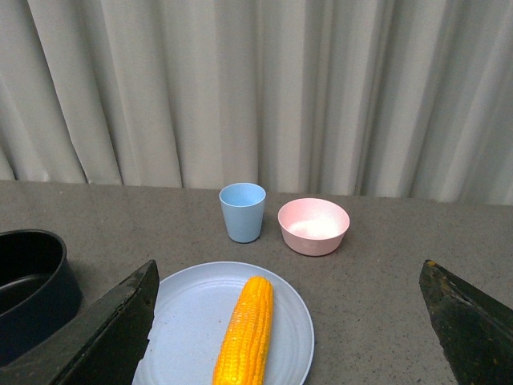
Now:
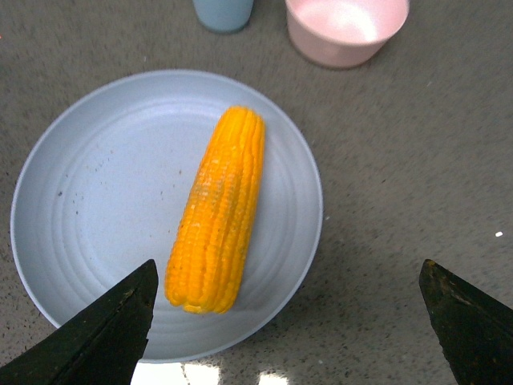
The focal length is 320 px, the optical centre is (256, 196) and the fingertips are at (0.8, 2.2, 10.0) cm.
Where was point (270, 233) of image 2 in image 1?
[282, 358]
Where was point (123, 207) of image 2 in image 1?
[181, 345]
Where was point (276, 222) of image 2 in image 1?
[285, 350]
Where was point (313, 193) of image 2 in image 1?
[307, 325]
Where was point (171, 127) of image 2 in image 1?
[213, 295]
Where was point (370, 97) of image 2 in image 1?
[340, 270]
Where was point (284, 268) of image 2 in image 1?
[294, 379]
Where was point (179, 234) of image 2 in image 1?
[222, 347]
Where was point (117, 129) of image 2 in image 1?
[180, 299]
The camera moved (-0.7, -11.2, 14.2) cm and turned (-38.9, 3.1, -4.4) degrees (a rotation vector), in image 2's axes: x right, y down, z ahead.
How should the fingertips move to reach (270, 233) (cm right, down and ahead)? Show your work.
Same point in image 1: (282, 358)
Lens distortion: small
With the camera's turn undone = (282, 358) rotated by (38.9, -3.1, 4.4) degrees = (259, 128)
Parallax in y = 128 - 233 = -105 px
Pixels from centre = 128 - 196 = -68 px
Depth = (focal length × move down - pixels from centre × move ahead) / parallax = (320 × (-11.2) - (-68) × 14.2) / (-105) = (-3584 - (-965.6)) / (-105) = -2618.4 / (-105) = 24.9 cm
Right of the camera = (x - centre x) × depth / focal length = (270 - 256) × 24.9 / 320 = 1.1 cm
Down from the camera = (y - centre y) × depth / focal length = (233 - 196) × 24.9 / 320 = 2.9 cm
Offset = (right, down, depth) - fingertips = (1.1, 2.9, 24.9) - (0.8, 2.2, 10.0) = (0.3, 0.7, 14.9) cm
Between the fingers? no
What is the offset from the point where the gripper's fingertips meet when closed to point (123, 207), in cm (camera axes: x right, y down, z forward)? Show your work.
Same point in image 1: (181, 345)
Lens distortion: small
With the camera's turn undone = (181, 345) rotated by (38.9, -3.1, 4.4) degrees = (165, 111)
Parallax in y = 111 - 207 = -96 px
Pixels from centre = 111 - 196 = -85 px
Depth = (focal length × move down - pixels from centre × move ahead) / parallax = (320 × (-11.2) - (-85) × 14.2) / (-96) = (-3584 - (-1207)) / (-96) = -2377 / (-96) = 24.8 cm
Right of the camera = (x - centre x) × depth / focal length = (123 - 256) × 24.8 / 320 = -10.3 cm
Down from the camera = (y - centre y) × depth / focal length = (207 - 196) × 24.8 / 320 = 0.9 cm
Offset = (right, down, depth) - fingertips = (-10.3, 0.9, 24.8) - (0.8, 2.2, 10.0) = (-11.1, -1.3, 14.8) cm
Between the fingers? no
